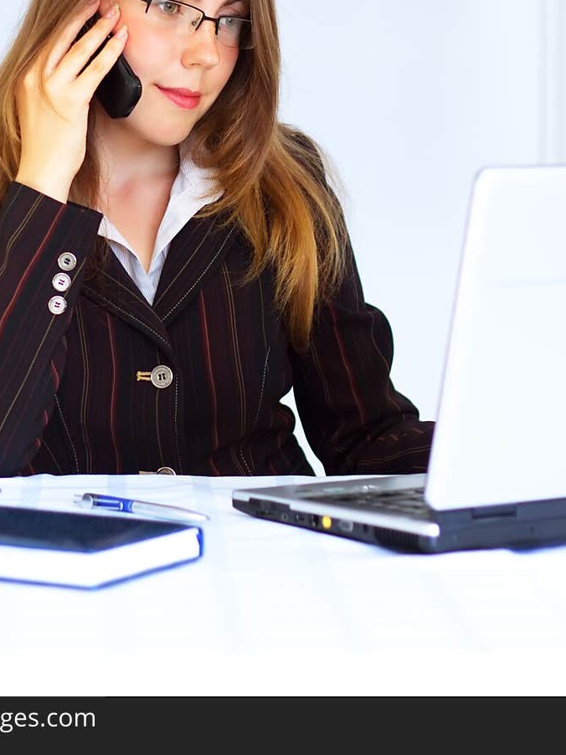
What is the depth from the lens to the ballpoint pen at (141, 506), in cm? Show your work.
Opposite edges: (76, 499), (207, 517)
Real span parallel to the image plane ≈ 11.5 cm
Span in pixels = √((207 - 76)² + (517 - 499)²) = 132 px
Focal length ≈ 2450 px
Depth = focal length × real span / span in pixels = 2450 × 11.5 / 132 = 213.4 cm
